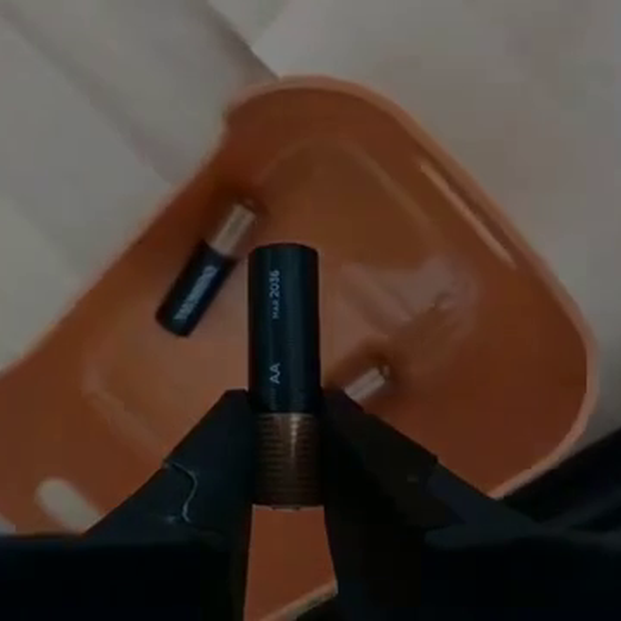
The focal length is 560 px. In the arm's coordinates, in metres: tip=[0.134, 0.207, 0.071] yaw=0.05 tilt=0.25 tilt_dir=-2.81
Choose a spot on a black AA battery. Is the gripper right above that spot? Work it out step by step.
Black AA battery: at (280, 328)
Spot straight below the gripper: (286, 410)
Error right in the image ≈ -0.001 m
Error up in the image ≈ 0.019 m
Image right, in the arm's axes = (cos(yaw), sin(yaw)) = (cos(0.05), sin(0.05)) = (0.999, 0.050)
Image up, in the arm's axes = (-sin(yaw), cos(yaw)) = (-0.050, 0.999)
Move = error right * image right + error up * image up = -0.001 * (0.999, 0.050) + 0.019 * (-0.050, 0.999) = (-0.002, 0.019) m
Target = tip + move = (0.134, 0.207) + (-0.002, 0.019) = (0.132, 0.226) m
Distance to move = sqrt((-0.002)^2 + 0.019^2) = 0.019 m
Lined up (within 0.02 m)? 0.019 < 0.02, so yes
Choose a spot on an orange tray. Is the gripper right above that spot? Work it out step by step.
Orange tray: at (487, 347)
Spot straight below the gripper: (286, 410)
Error right in the image ≈ 0.050 m
Error up in the image ≈ -0.016 m (measured parallel to the ground, though from here the point appears above the landing spot)
Image right, in the arm's axes = (cos(yaw), sin(yaw)) = (cos(0.05), sin(0.05)) = (0.999, 0.050)
Image up, in the arm's axes = (-sin(yaw), cos(yaw)) = (-0.050, 0.999)
Move = error right * image right + error up * image up = 0.050 * (0.999, 0.050) + (-0.016) * (-0.050, 0.999) = (0.051, -0.013) m
Target = tip + move = (0.134, 0.207) + (0.051, -0.013) = (0.185, 0.194) m
Distance to move = sqrt(0.051^2 + (-0.013)^2) = 0.053 m
Lined up (within 0.02 m)? 0.053 >= 0.02, so no
